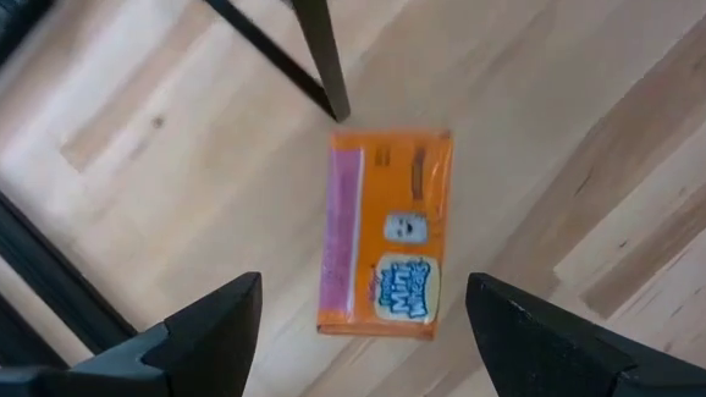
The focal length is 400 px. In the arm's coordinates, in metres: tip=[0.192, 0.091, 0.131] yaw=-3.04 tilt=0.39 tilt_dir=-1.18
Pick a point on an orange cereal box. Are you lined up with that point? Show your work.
Orange cereal box: at (386, 232)
Spot straight below the gripper: (372, 283)
Error right in the image ≈ 0.005 m
Error up in the image ≈ 0.016 m
Image right, in the arm's axes = (cos(yaw), sin(yaw)) = (cos(-3.04), sin(-3.04)) = (-0.995, -0.101)
Image up, in the arm's axes = (-sin(yaw), cos(yaw)) = (0.101, -0.995)
Move = error right · image right + error up · image up = 0.005 · (-0.995, -0.101) + 0.016 · (0.101, -0.995) = (-0.003, -0.016) m
Target = tip + move = (0.192, 0.091) + (-0.003, -0.016) = (0.189, 0.075) m
Distance to move = √((-0.003)² + (-0.016)²) = 0.016 m
Lined up (within 0.02 m)? 0.016 < 0.02, so yes
